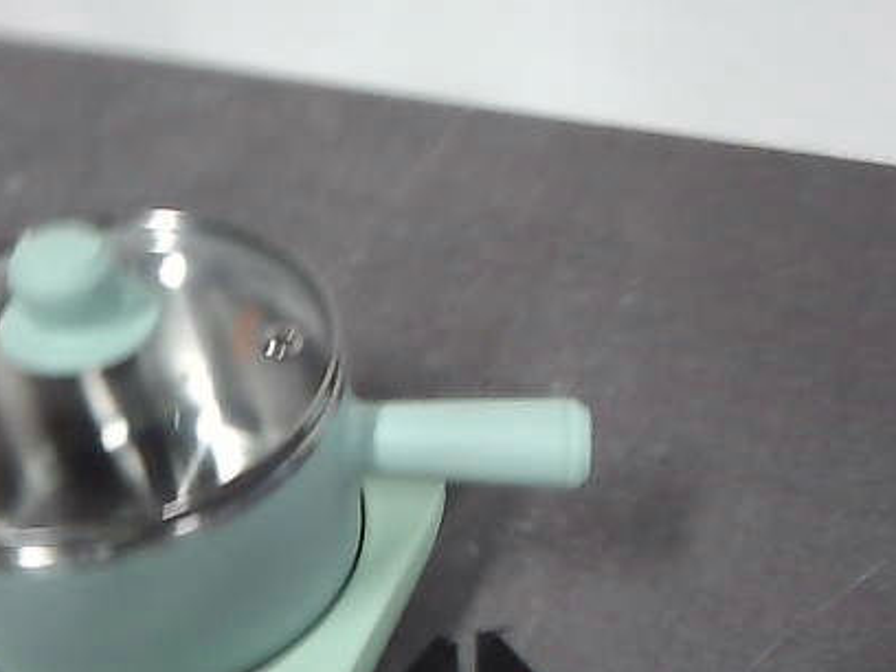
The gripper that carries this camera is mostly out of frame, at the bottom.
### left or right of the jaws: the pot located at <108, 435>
left

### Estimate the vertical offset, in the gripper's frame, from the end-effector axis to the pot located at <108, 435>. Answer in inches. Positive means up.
-1.8

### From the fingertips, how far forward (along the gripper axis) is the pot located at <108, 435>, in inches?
7.6

